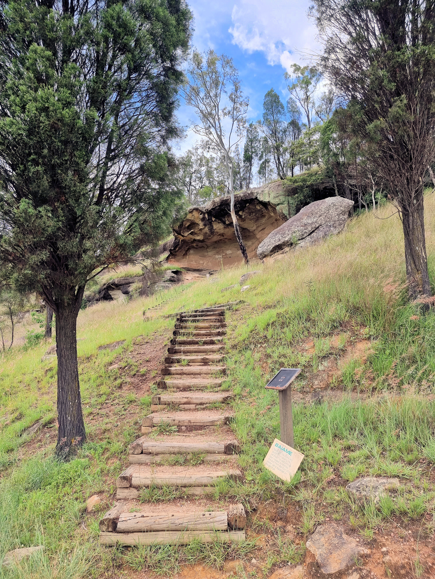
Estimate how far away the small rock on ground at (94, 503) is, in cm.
332.0
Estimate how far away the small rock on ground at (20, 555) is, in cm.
257.4
